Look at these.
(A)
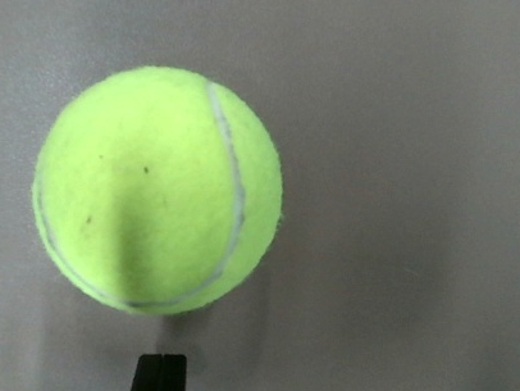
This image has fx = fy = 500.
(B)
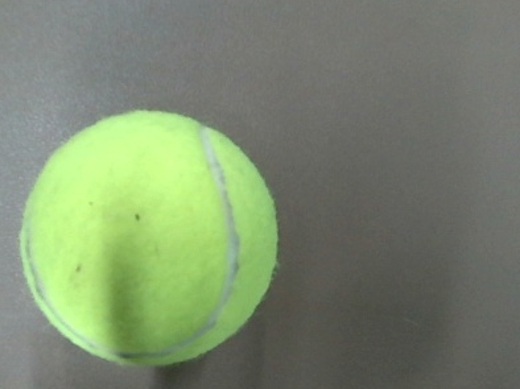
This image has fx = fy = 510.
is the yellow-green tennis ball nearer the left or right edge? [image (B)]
Left.
